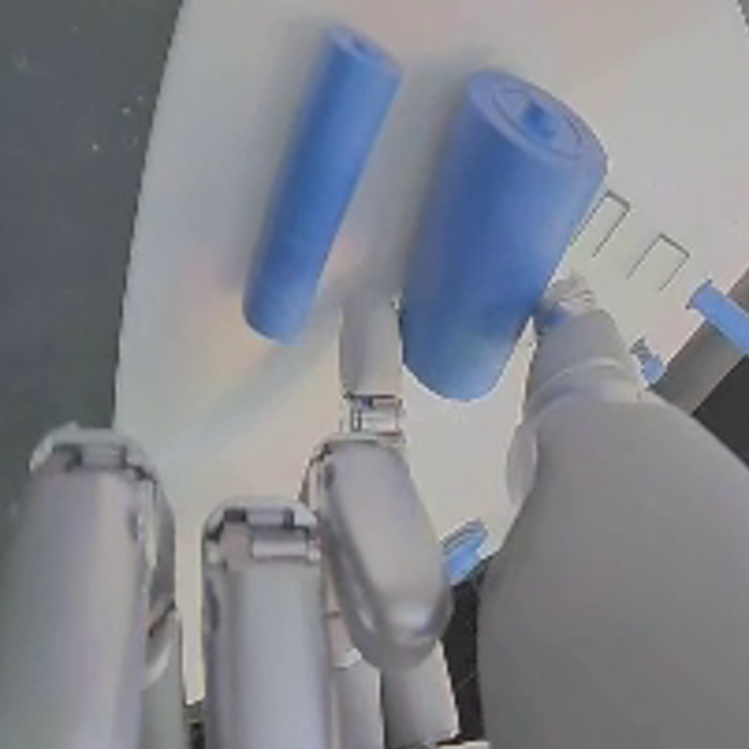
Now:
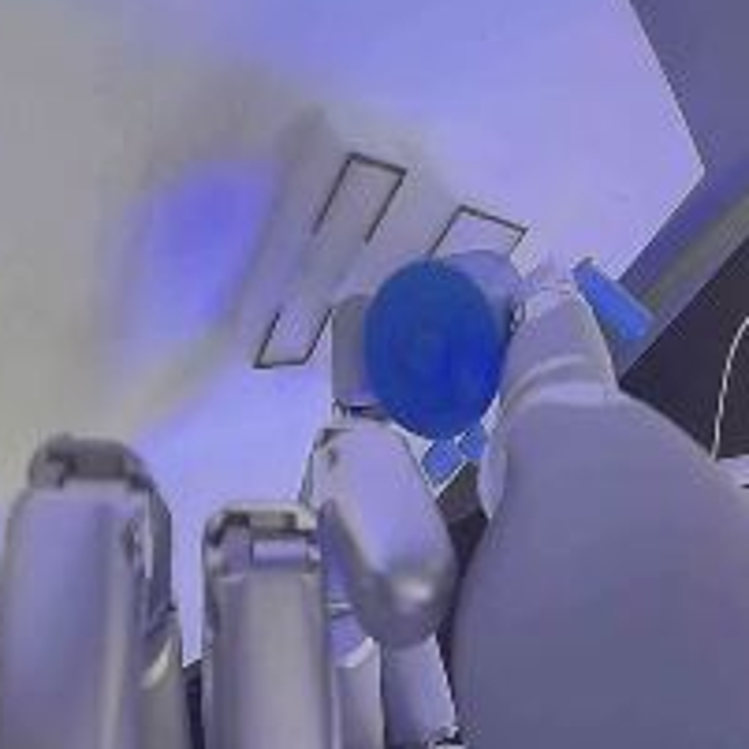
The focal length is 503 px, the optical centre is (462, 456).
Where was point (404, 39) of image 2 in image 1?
[642, 98]
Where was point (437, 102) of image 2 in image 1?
[648, 144]
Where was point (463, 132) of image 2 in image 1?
[657, 167]
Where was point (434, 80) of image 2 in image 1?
[650, 128]
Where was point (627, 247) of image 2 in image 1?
[735, 269]
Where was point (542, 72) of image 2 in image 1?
[708, 126]
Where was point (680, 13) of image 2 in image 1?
out of view
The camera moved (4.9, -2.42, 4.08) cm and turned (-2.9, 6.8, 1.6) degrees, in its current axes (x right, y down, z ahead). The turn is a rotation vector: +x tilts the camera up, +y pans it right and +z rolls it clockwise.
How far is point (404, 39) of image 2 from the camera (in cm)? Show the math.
Match in image 1: (642, 98)
Lens distortion: too large to triangulate
Estimated depth ≈ 9.4 cm
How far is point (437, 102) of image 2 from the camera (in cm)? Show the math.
Match in image 1: (648, 144)
Lens distortion: too large to triangulate
Estimated depth ≈ 11.4 cm
